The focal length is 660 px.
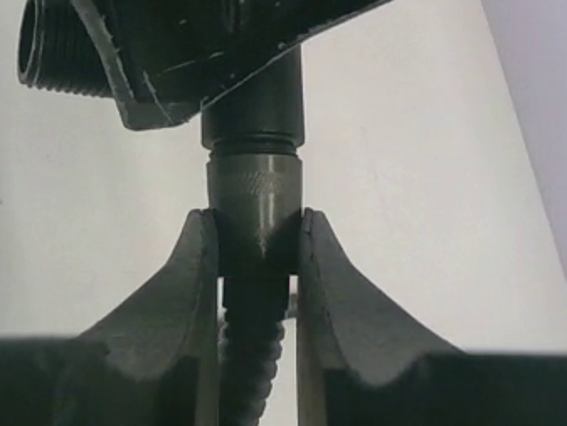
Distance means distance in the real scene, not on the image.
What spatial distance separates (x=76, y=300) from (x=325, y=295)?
0.754 feet

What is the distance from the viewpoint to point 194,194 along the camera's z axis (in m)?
0.36

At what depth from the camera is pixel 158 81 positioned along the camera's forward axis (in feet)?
0.40

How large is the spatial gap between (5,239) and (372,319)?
236 mm

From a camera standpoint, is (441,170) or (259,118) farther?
(441,170)

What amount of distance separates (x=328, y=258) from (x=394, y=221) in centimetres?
37.6

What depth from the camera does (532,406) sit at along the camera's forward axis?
0.112 feet

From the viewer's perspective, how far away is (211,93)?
0.13m

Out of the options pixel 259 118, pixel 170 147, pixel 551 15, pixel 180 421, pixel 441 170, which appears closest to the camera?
pixel 180 421

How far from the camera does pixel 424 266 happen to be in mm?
497

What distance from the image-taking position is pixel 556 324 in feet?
2.02

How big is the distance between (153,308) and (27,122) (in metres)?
0.24

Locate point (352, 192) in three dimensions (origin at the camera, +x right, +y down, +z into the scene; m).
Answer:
(0.047, -0.015, 0.455)

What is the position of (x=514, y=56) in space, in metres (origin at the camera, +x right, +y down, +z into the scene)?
(0.233, -0.158, 0.655)

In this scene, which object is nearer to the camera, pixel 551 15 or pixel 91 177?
pixel 91 177

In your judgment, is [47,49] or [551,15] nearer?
[47,49]

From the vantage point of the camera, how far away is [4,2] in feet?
1.00

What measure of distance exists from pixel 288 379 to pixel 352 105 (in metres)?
0.20

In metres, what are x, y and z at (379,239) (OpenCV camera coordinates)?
(0.067, 0.018, 0.465)

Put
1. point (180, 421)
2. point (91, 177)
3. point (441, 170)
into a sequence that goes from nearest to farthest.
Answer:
point (180, 421)
point (91, 177)
point (441, 170)

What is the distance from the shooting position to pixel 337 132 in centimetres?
45.7

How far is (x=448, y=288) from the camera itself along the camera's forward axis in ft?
1.68

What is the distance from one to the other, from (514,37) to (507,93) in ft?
0.19
